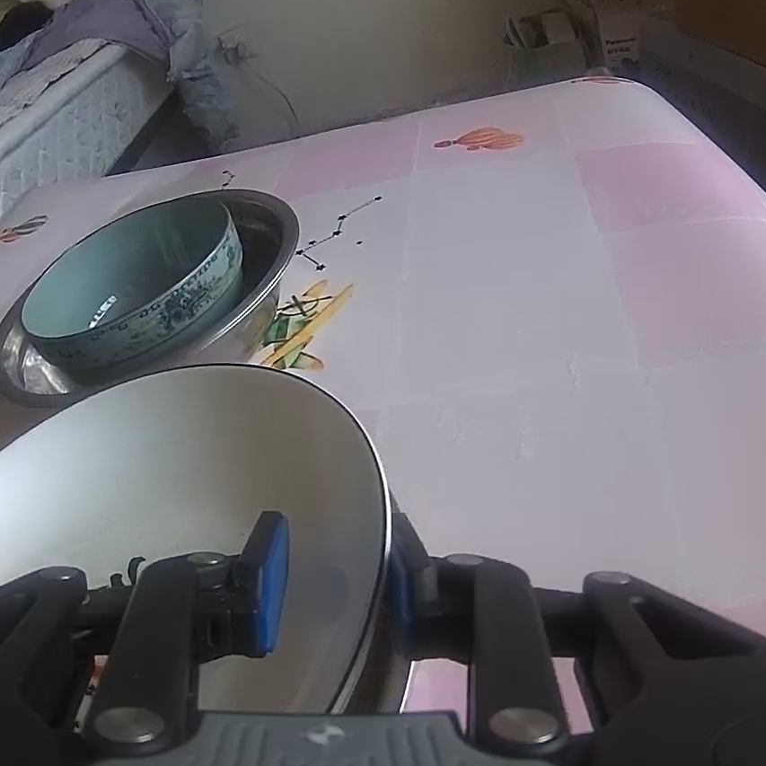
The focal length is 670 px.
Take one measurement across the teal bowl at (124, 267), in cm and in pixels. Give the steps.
Real size ≈ 10.5 cm
Opposite edges: (33, 345), (237, 234)
Size in the image = sqrt((237 - 33)^2 + (345 - 234)^2) = 232 px
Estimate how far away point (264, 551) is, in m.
0.113
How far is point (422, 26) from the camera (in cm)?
158.4
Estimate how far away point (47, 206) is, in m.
0.579
